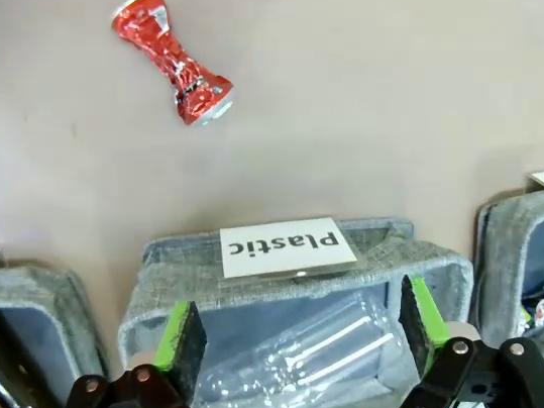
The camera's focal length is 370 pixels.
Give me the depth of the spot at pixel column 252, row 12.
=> I'd say 31.7 centimetres.
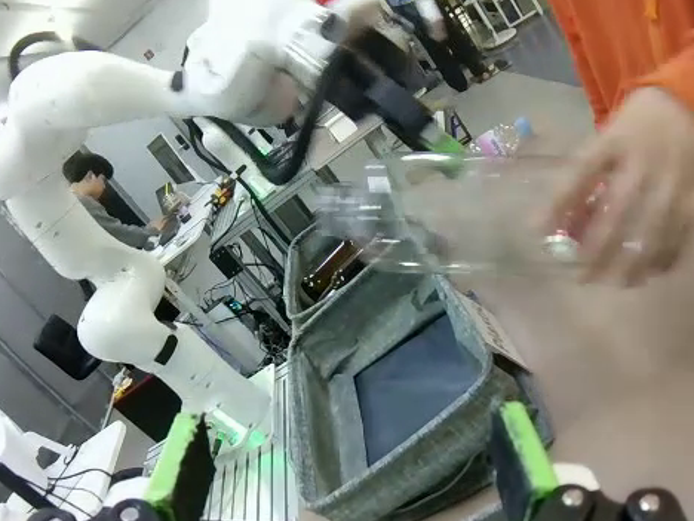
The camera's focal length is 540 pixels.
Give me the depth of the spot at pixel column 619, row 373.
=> I'd say 43.9 centimetres.
